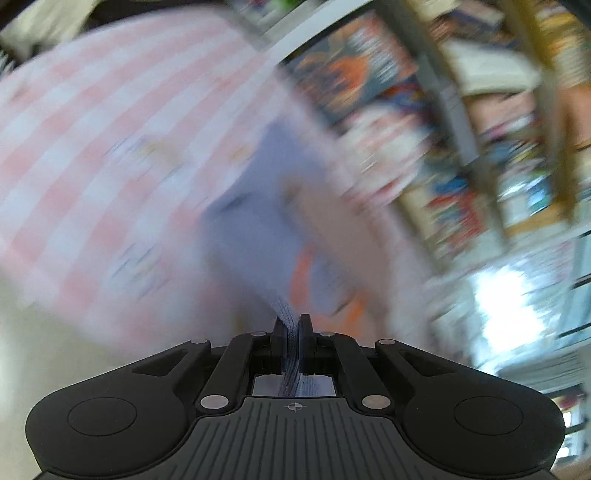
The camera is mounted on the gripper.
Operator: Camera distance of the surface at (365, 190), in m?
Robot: Close to 0.600 meters.
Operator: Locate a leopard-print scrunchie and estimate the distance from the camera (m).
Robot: I don't see the leopard-print scrunchie anywhere in the frame.
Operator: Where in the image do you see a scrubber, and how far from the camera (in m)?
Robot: I can't find the scrubber in this picture.
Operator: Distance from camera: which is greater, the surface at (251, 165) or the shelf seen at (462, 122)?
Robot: The shelf seen at (462, 122), by depth.
